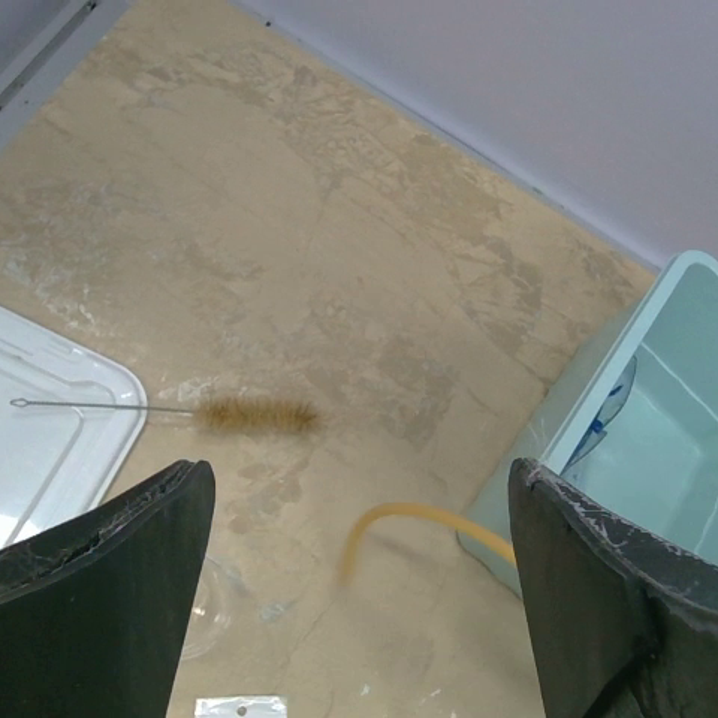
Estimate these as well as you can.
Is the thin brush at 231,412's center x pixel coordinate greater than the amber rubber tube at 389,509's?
no
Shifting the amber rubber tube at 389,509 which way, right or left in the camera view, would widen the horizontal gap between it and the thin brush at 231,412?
right
